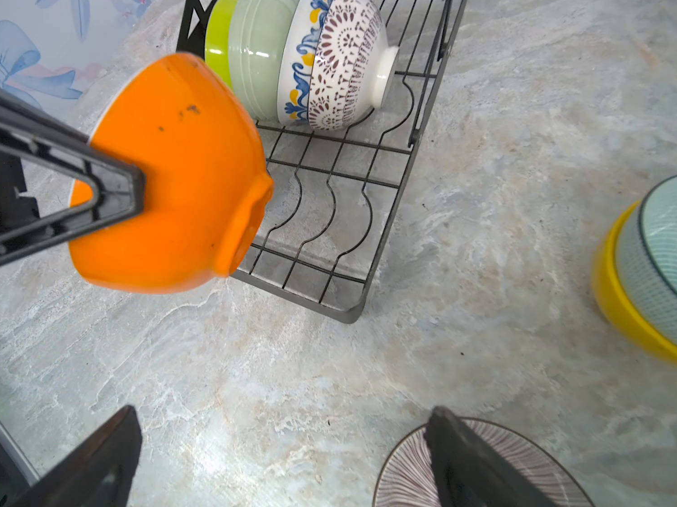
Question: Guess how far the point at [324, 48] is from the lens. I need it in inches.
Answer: 10.0 in

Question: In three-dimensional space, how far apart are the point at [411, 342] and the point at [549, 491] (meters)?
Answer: 0.110 m

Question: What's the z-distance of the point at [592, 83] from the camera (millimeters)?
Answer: 342 mm

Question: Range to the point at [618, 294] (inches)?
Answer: 8.4 in

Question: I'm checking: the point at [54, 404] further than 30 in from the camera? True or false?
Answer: false

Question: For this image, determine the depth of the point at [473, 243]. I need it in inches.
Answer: 11.6 in

